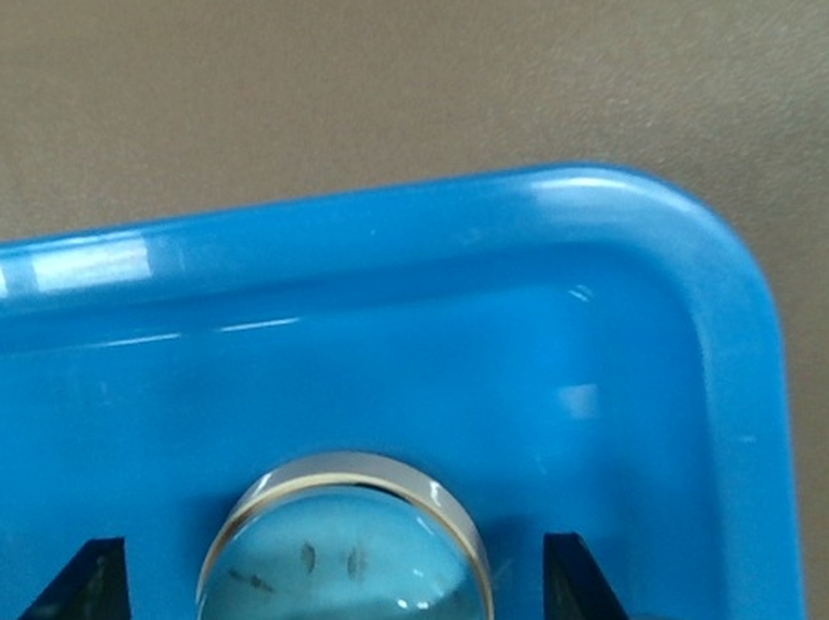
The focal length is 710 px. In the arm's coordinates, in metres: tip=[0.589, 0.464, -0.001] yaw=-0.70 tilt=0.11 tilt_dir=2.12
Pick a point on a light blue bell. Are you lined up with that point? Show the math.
Light blue bell: pixel (343, 580)
Where the gripper would land: (334, 547)
Error right in the image ≈ 0.007 m
Error up in the image ≈ 0.009 m (as if seen from straight overhead; perspective puts the point's pixel below the landing spot)
Image right, in the arm's axes = (cos(yaw), sin(yaw)) = (cos(-0.70), sin(-0.70)) = (0.765, -0.644)
Image up, in the arm's axes = (-sin(yaw), cos(yaw)) = (0.644, 0.765)
Move = error right · image right + error up · image up = 0.007 · (0.765, -0.644) + 0.009 · (0.644, 0.765) = (0.011, 0.002) m
New position = tip + move = (0.589, 0.464) + (0.011, 0.002) = (0.600, 0.466) m
Length of the move = √(0.011² + 0.002²) = 0.011 m
Lined up (within 0.02 m)? 0.011 < 0.02, so yes
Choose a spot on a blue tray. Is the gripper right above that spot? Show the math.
Blue tray: pixel (343, 222)
Where the gripper would land: (334, 547)
Error right in the image ≈ 0.008 m
Error up in the image ≈ 0.075 m
Image right, in the arm's axes = (cos(yaw), sin(yaw)) = (cos(-0.70), sin(-0.70)) = (0.765, -0.644)
Image up, in the arm's axes = (-sin(yaw), cos(yaw)) = (0.644, 0.765)
Move = error right · image right + error up · image up = 0.008 · (0.765, -0.644) + 0.075 · (0.644, 0.765) = (0.054, 0.052) m
New position = tip + move = (0.589, 0.464) + (0.054, 0.052) = (0.643, 0.516) m
Length of the move = √(0.054² + 0.052²) = 0.075 m
Lined up (within 0.02 m)? 0.075 ≥ 0.02, so no
